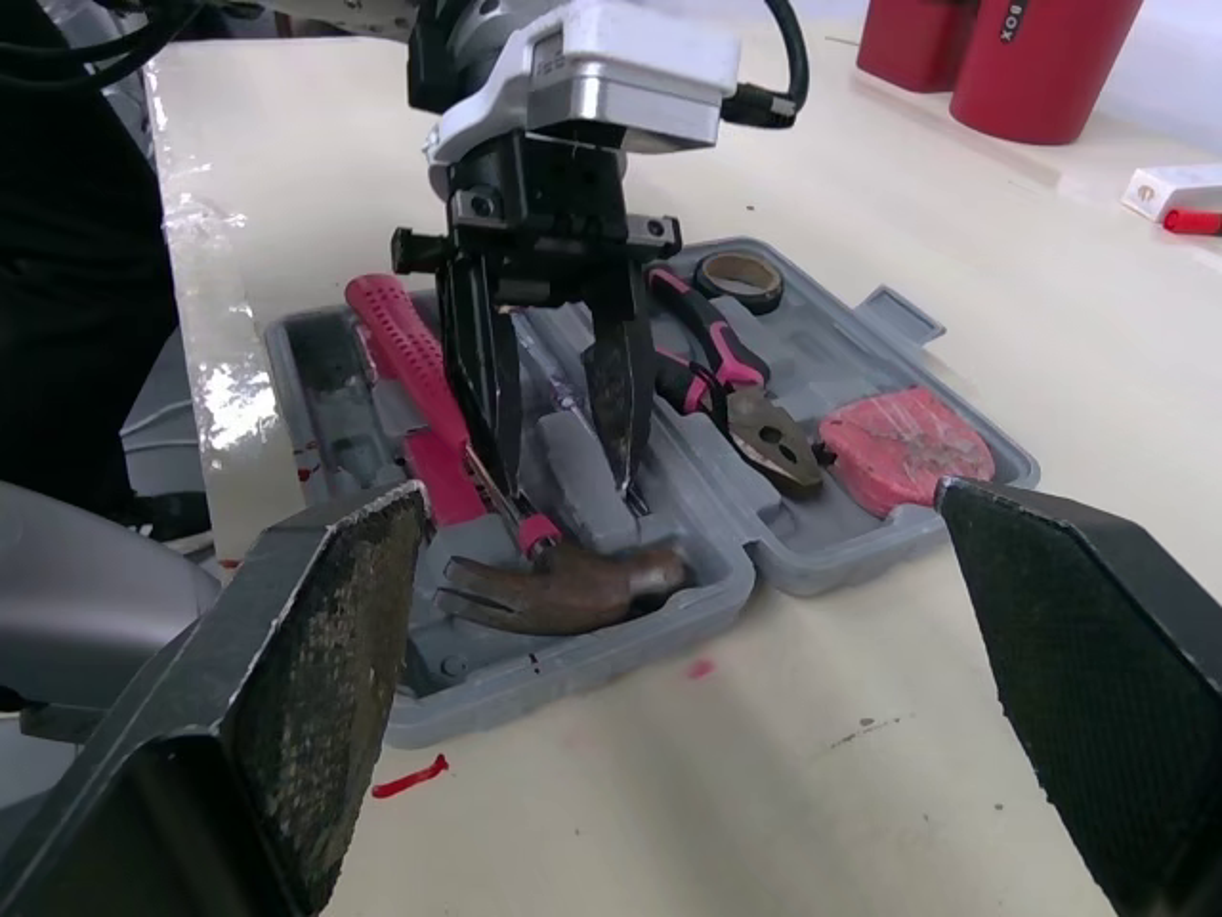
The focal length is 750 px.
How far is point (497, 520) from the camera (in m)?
0.237
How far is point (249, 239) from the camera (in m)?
0.401
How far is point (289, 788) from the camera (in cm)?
6.2
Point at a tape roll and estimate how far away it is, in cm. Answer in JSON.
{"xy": [737, 276], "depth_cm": 37.1}
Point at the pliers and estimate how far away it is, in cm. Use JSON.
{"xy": [737, 390], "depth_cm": 29.1}
